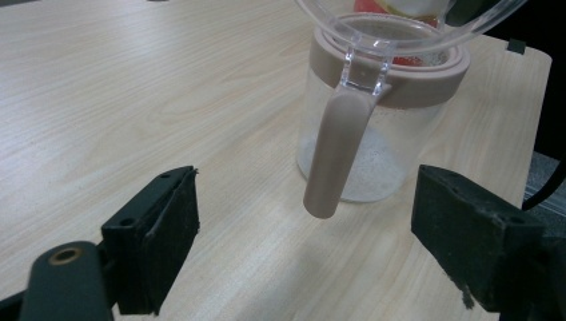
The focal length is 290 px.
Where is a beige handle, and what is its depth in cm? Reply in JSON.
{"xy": [350, 104], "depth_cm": 11.4}
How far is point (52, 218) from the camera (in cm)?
16.4
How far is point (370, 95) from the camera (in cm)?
11.6
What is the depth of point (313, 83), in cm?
15.6
